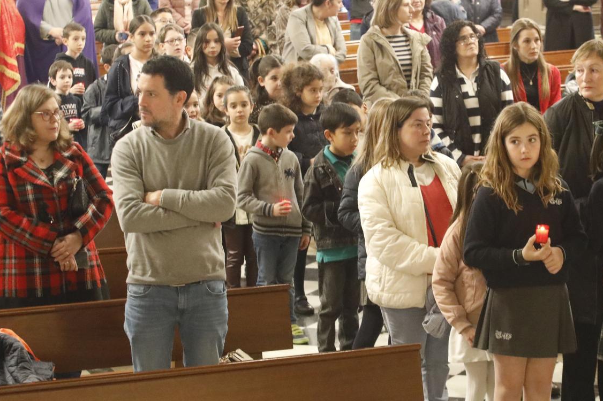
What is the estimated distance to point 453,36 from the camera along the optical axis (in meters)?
7.15

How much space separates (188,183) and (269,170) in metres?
2.11

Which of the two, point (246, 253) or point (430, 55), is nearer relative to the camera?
point (246, 253)

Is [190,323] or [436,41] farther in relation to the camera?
[436,41]

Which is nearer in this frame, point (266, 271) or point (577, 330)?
point (577, 330)

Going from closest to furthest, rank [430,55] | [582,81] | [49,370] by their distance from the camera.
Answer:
[49,370]
[582,81]
[430,55]

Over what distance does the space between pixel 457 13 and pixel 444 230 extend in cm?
599

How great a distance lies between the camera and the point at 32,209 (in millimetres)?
5571

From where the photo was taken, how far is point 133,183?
5013 mm

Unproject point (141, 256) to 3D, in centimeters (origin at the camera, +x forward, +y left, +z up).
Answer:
(507, 59, -21)

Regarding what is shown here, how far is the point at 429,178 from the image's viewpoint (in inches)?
224

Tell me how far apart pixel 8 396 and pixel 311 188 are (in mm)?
2661

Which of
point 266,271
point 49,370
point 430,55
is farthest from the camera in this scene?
point 430,55

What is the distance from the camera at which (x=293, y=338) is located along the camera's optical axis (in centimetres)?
645

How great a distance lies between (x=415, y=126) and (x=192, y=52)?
4.02 meters

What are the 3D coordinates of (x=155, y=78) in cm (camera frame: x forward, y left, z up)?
(497, 53, 44)

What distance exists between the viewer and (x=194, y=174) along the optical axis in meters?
5.07

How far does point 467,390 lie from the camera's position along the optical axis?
5508 millimetres

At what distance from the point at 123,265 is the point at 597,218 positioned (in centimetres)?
235

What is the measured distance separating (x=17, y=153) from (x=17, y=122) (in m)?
0.13

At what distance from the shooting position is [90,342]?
550cm

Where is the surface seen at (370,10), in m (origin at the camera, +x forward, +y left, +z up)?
(13.19, -0.67, 1.84)

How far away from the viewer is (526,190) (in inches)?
197
